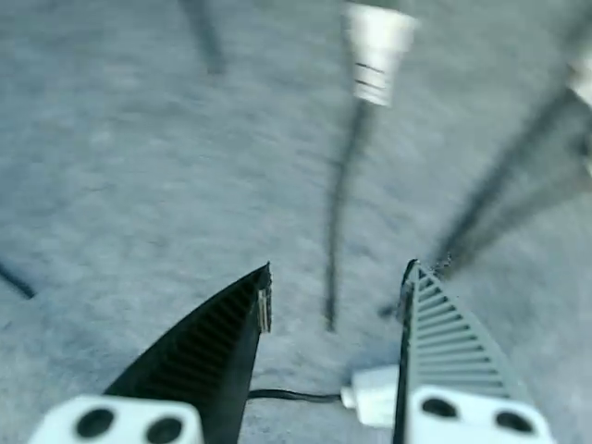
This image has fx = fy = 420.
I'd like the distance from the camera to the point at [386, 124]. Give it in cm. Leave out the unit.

20.2

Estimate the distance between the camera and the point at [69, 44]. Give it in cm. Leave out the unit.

19.8

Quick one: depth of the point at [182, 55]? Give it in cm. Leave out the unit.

19.8

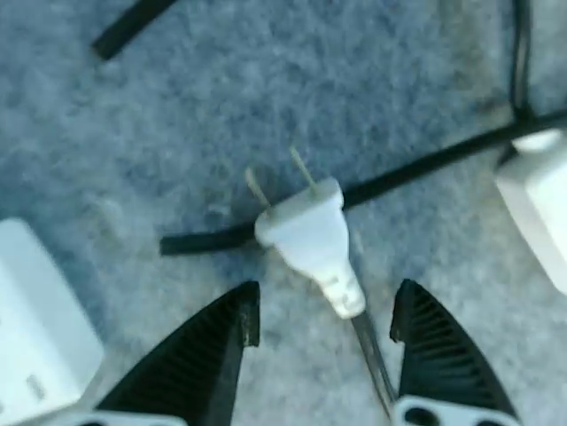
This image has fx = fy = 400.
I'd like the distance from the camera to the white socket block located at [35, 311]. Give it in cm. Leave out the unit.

11.3

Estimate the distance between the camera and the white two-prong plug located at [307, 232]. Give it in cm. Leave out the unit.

12.7

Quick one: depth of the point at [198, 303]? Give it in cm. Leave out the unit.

13.8

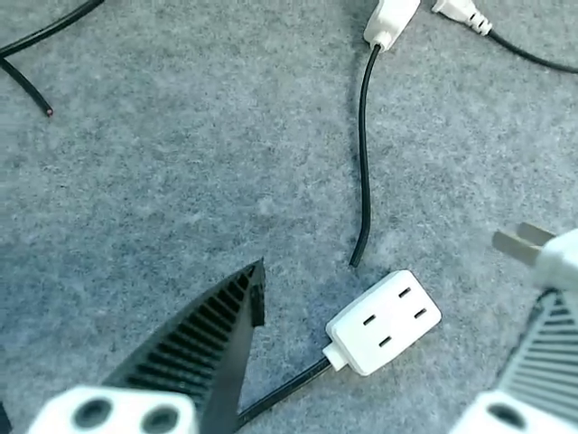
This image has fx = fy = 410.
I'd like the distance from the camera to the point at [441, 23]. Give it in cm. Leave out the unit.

33.6

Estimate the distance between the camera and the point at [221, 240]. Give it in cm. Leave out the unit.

26.8

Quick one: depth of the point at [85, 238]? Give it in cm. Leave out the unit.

27.1

